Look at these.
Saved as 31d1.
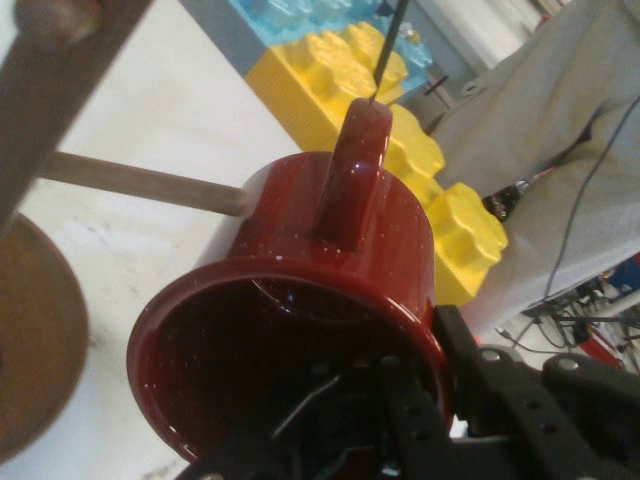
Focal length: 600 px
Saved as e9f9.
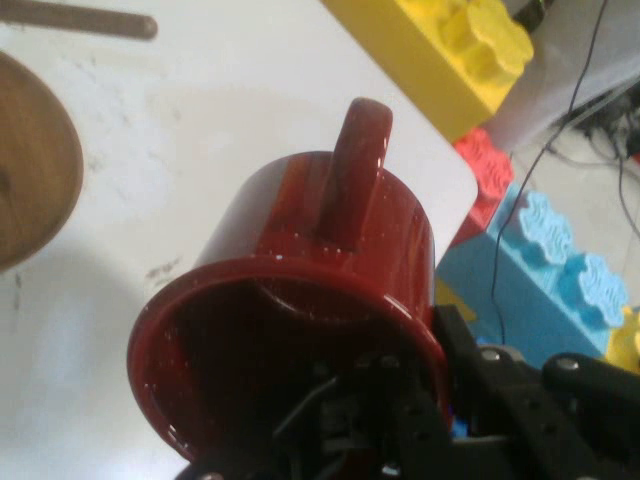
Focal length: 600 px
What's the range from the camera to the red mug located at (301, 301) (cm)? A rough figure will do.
It's roughly 23 centimeters from the lens.
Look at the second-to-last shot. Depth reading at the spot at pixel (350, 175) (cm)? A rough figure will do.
Maybe 15 centimeters.
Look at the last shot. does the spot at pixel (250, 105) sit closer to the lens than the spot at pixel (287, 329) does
no
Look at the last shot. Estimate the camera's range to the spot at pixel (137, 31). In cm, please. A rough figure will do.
Somewhere near 22 centimeters.
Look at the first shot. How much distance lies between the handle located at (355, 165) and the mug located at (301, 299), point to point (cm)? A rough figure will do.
Just about 9 centimeters.
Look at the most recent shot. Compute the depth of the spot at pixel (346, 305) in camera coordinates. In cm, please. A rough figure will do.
Approximately 23 centimeters.
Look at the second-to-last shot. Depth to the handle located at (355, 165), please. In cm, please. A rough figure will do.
It's roughly 15 centimeters from the lens.
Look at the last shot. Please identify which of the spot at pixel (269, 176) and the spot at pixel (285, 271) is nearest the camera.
That would be the spot at pixel (285, 271).
